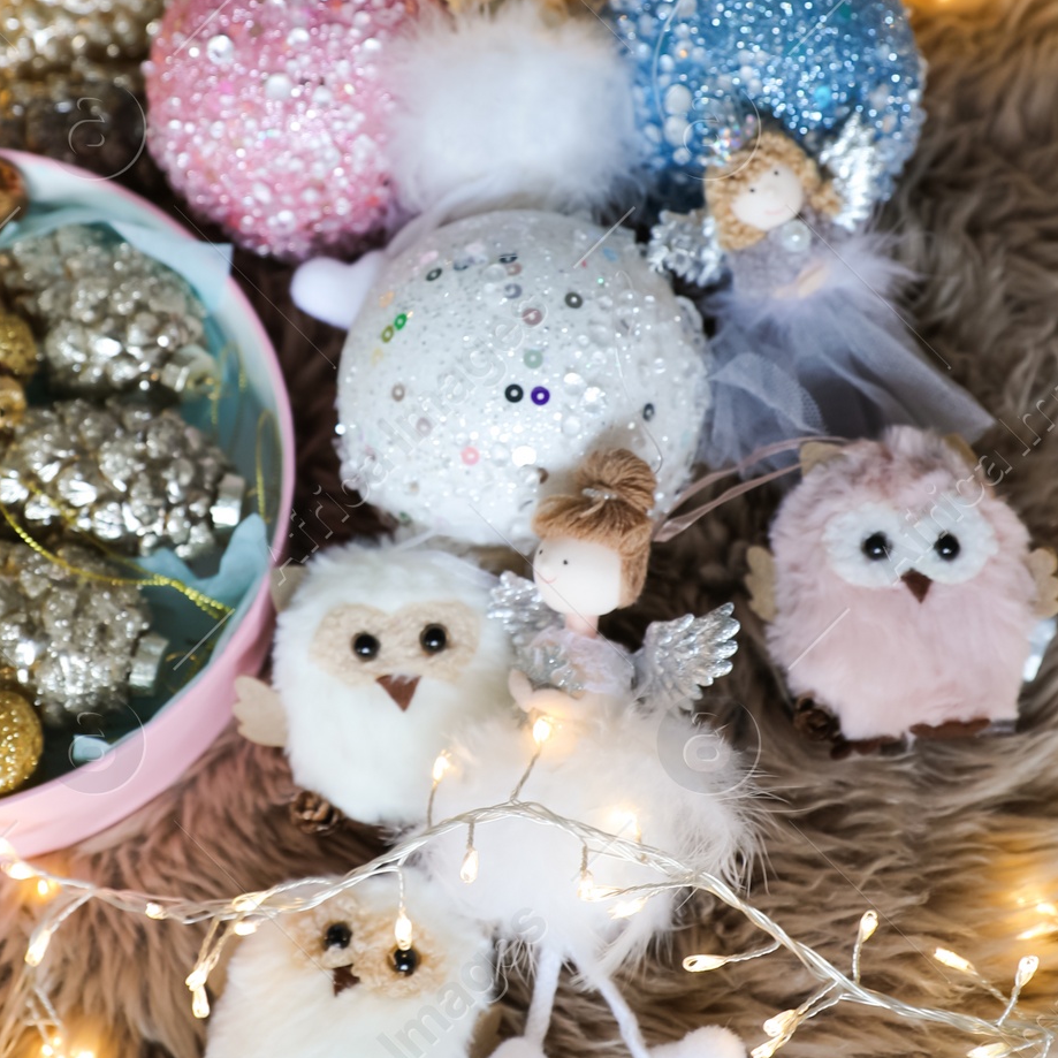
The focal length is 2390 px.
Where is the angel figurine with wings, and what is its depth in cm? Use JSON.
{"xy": [600, 785], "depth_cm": 49.1}
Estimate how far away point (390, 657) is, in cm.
51.1
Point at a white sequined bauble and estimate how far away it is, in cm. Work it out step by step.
Pixel: (515, 371)
Edge pixels: (337, 429), (697, 313)
Size in pixels = √((697 − 337)² + (429 − 313)²) = 378 px
Real size ≈ 8.1 cm
Distance = focal length × real size / size in pixels = 2390 × 8.1 / 378 = 51.2 cm
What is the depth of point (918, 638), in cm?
51.3
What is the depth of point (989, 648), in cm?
51.5
